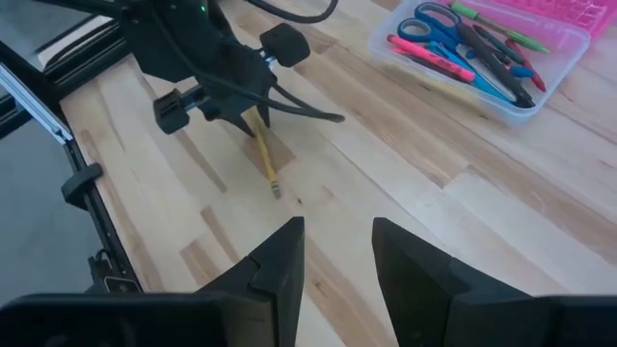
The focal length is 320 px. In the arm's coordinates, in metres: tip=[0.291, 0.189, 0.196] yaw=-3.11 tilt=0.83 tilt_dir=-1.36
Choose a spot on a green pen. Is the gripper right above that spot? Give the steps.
Green pen: at (522, 39)
Going straight down, the gripper lands at: (365, 293)
Error right in the image: about 0.211 m
Error up in the image: about 0.285 m
Image right, in the arm's axes = (cos(yaw), sin(yaw)) = (cos(-3.11), sin(-3.11)) = (-1.000, -0.032)
Image up, in the arm's axes = (-sin(yaw), cos(yaw)) = (0.032, -1.000)
Move = error right * image right + error up * image up = 0.211 * (-1.000, -0.032) + 0.285 * (0.032, -1.000) = (-0.202, -0.292) m
New position = tip + move = (0.291, 0.189) + (-0.202, -0.292) = (0.089, -0.103) m
Length of the move = sqrt((-0.202)^2 + (-0.292)^2) = 0.355 m
Lined up (within 0.02 m)? 0.355 >= 0.02, so no
